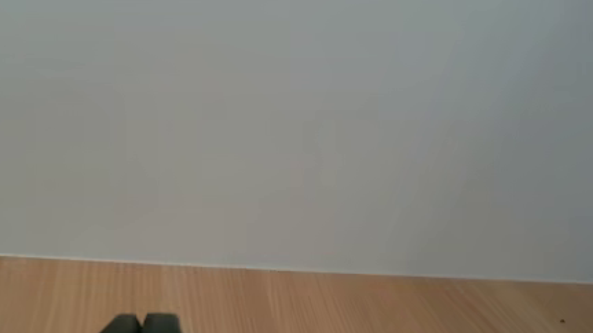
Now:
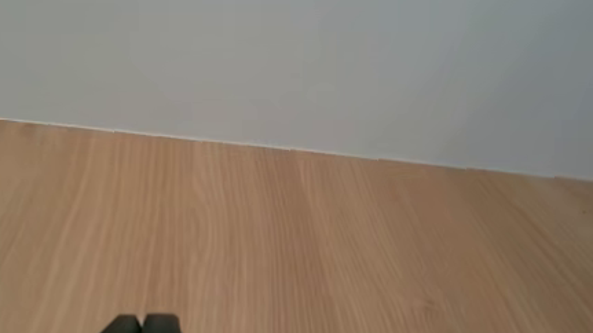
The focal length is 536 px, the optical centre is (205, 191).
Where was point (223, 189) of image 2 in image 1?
[191, 316]
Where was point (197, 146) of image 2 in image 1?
[165, 270]
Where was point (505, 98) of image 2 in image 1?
[459, 210]
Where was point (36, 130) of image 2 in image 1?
[3, 261]
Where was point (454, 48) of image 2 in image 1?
[405, 168]
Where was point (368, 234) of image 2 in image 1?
out of view
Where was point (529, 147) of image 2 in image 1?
[488, 254]
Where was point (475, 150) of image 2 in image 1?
[437, 260]
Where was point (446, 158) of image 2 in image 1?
[410, 269]
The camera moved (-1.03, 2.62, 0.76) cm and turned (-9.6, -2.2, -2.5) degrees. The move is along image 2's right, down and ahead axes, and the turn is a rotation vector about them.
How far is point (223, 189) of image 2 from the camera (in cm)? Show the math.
In image 1: (191, 316)
Lens distortion: small
Corrected for the turn = (191, 316) rotated by (9.6, 2.2, 2.5) degrees = (208, 224)
Parallax in y = 224 - 189 = 35 px
Pixels from centre = 224 - 191 = 33 px
Depth = (focal length · move down - pixels from centre · move ahead) / parallax = (536 · 2.62 - 33 · 0.76) / 35 = (1404.32 - 25.08) / 35 = 1379.24 / 35 = 39.4 cm
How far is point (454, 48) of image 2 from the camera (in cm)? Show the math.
In image 1: (405, 168)
Lens distortion: small
Corrected for the turn = (405, 168) rotated by (9.6, 2.2, 2.5) degrees = (436, 85)
Parallax in y = 85 - 48 = 37 px
Pixels from centre = 85 - 191 = -106 px
Depth = (focal length · move down - pixels from centre · move ahead) / parallax = (536 · 2.62 - (-106) · 0.76) / 37 = (1404.32 - (-80.56)) / 37 = 1484.88 / 37 = 40.1 cm
